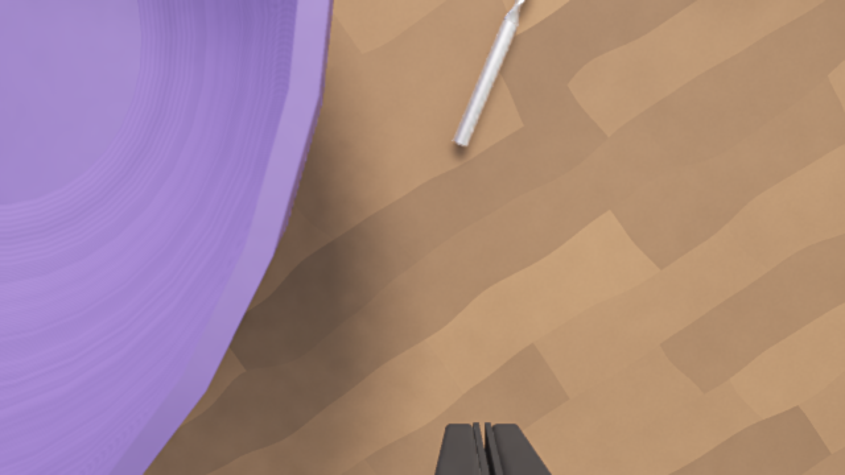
### How far forward must the end effector still travel before its fingertips draw even with the drill bit (cm)?
1.1 cm

### how far forward must the claw go to be level with the spot at pixel (342, 355)
Use cm.
1.8 cm

### Determine whether the gripper is lined up with the spot at pixel (420, 256) to a tolerance of 2.9 cm.
no

### In the tool frame, what's the up/down move from the current aim to the drill bit (cm)?
up by 7.8 cm

### The spot at pixel (342, 355) — left of the gripper or not?
yes

### Determine the left-right offset of the spot at pixel (638, 165) from the fingertips. Use cm.
right by 3.6 cm

### How far ahead of the fingertips, in the direction they point, is the spot at pixel (638, 165) (cm)?
1.4 cm

### By how much should the gripper move forward to bring its tips level with the spot at pixel (420, 256) (cm)?
1.7 cm

